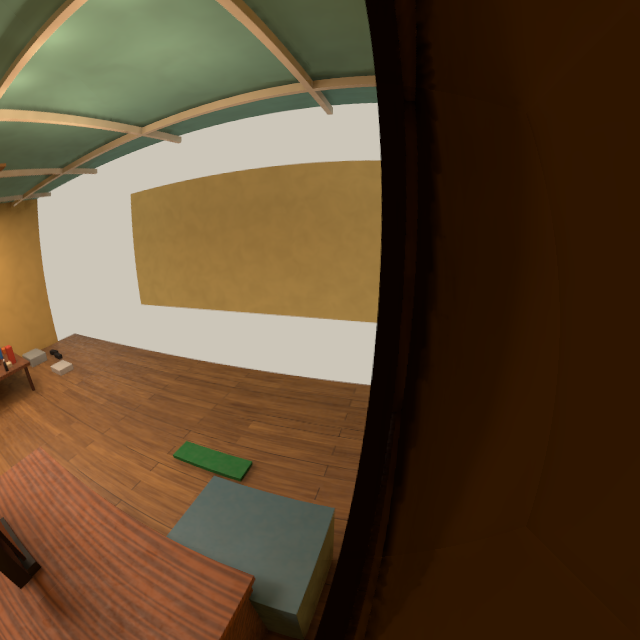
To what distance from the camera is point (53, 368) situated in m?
3.498

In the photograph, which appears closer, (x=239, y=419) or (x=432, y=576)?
(x=432, y=576)

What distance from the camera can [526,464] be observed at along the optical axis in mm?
154

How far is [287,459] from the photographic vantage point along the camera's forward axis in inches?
94.44

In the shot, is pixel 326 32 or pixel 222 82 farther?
pixel 222 82

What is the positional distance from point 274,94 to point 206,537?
9.064 ft

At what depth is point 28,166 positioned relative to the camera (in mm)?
2091

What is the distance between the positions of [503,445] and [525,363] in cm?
7.2

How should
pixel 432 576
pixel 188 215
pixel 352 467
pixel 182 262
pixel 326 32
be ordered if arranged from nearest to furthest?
pixel 432 576, pixel 326 32, pixel 352 467, pixel 188 215, pixel 182 262

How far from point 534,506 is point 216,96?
108.05 inches

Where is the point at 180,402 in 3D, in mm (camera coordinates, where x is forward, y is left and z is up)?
(3159, 1597, -944)

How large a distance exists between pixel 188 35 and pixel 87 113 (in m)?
1.304

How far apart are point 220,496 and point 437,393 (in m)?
1.310

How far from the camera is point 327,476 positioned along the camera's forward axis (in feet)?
7.250

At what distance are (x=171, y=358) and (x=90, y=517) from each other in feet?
11.620

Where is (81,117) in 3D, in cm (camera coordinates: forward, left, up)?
(149.9, 188.1, 159.7)

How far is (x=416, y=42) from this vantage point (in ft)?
3.755

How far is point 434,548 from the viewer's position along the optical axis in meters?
0.337

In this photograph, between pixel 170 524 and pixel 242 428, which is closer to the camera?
pixel 170 524

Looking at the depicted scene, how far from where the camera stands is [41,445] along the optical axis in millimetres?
2068

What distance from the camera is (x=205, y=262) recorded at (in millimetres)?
6348

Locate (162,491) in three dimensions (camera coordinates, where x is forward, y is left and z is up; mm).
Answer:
(1924, 1244, -1355)

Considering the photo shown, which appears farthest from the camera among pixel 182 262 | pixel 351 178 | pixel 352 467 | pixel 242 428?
pixel 182 262
